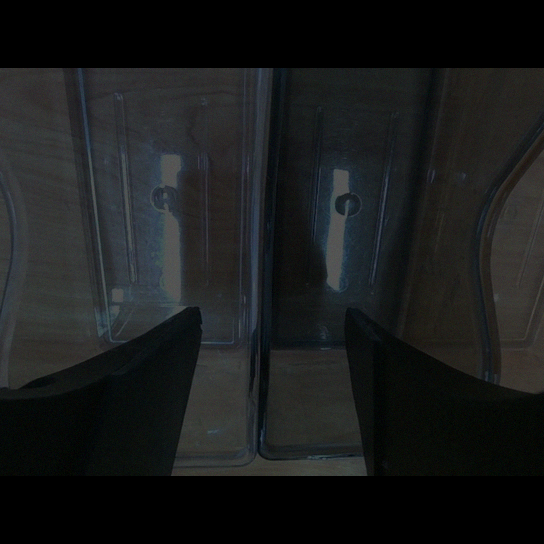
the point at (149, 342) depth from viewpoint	11 cm
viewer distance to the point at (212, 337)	18 cm
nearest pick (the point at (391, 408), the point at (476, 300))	the point at (391, 408)
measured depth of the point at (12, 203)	15 cm
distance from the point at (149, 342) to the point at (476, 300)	16 cm
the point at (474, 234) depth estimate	17 cm
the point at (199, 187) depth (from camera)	16 cm
